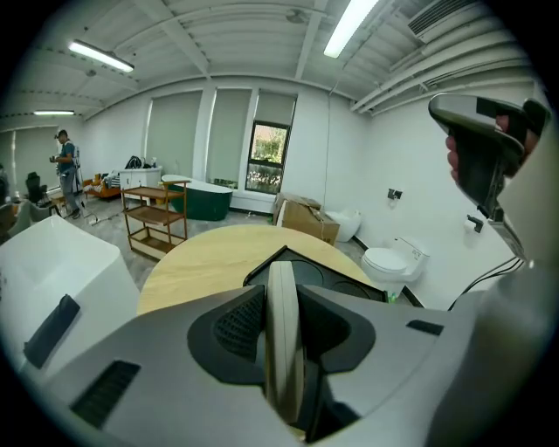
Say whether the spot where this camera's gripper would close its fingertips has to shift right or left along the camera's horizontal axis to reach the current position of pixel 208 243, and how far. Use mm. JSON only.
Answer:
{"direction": "left", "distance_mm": 237}

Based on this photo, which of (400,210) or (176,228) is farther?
(176,228)

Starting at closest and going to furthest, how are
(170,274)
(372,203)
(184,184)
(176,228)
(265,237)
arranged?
(170,274) → (265,237) → (184,184) → (176,228) → (372,203)

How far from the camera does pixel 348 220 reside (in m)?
2.15

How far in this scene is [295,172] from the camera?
2.68 m

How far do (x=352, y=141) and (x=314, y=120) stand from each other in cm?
94.9

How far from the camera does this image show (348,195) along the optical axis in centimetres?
279.2

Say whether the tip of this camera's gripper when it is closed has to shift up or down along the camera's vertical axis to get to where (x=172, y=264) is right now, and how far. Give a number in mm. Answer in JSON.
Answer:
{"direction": "down", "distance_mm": 59}

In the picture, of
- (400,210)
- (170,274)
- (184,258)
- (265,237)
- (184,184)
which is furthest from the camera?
(400,210)

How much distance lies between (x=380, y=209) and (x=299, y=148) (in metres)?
1.94

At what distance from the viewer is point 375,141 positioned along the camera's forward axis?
7.001 feet

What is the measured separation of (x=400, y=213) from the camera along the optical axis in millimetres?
1513

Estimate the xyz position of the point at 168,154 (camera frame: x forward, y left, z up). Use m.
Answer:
(2.533, 2.784, 1.714)

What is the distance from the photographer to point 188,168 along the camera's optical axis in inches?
107.79

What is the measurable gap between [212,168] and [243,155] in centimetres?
81.3

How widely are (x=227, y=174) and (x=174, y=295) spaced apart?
3.09 meters

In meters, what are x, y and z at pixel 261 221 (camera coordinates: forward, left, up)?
(2.749, 0.357, 0.011)

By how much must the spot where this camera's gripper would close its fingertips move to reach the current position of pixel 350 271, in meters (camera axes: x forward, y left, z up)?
(0.270, -0.224, -0.105)

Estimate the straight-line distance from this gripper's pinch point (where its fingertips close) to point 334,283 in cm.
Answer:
18.5

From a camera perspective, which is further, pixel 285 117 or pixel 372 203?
pixel 285 117

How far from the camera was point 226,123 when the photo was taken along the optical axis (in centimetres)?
241.0

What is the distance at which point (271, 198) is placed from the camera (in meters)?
2.93

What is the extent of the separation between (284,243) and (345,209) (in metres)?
2.69

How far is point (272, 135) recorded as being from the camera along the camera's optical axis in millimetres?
2633

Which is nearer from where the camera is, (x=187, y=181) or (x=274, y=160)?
(x=187, y=181)

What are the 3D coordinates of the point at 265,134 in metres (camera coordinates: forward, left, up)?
(2.611, 0.300, 1.957)

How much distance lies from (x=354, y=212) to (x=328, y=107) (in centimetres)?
227.2
